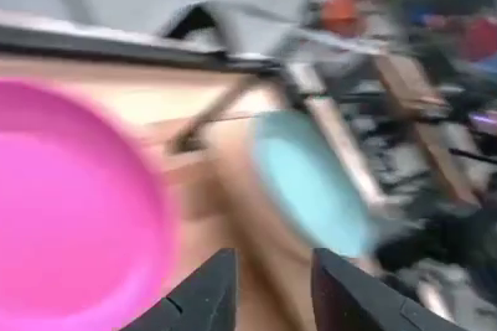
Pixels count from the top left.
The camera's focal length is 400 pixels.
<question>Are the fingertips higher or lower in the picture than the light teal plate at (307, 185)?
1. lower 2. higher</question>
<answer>1</answer>
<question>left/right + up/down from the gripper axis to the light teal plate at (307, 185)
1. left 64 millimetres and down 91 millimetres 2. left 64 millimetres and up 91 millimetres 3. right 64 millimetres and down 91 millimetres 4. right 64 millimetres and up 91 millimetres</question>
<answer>3</answer>
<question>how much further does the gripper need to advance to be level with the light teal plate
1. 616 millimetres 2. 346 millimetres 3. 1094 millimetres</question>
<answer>2</answer>
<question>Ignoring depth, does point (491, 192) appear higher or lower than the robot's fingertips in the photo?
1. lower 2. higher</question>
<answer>2</answer>
